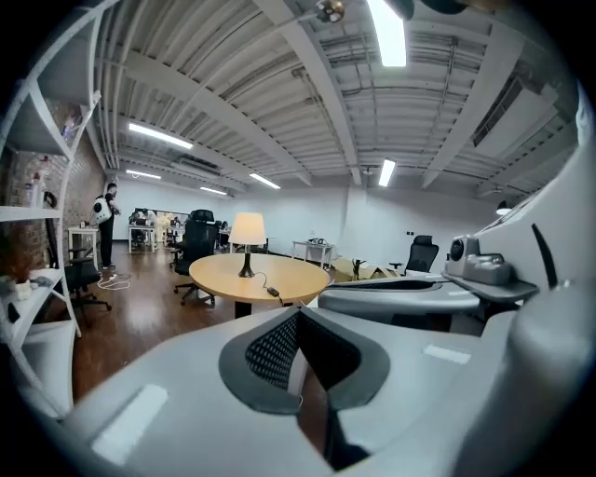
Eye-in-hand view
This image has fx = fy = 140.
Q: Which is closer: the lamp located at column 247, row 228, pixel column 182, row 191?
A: The lamp located at column 247, row 228 is in front.
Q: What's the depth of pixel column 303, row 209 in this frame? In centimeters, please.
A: Depth: 493.8 cm.
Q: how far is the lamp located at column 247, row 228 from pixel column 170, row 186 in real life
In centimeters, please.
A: That's roughly 586.1 cm.
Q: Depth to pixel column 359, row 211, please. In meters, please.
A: Roughly 3.957 m.
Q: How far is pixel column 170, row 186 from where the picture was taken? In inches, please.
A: Roughly 157.8 in from the viewpoint.
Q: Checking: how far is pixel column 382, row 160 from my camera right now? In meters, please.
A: It's about 2.959 m away.
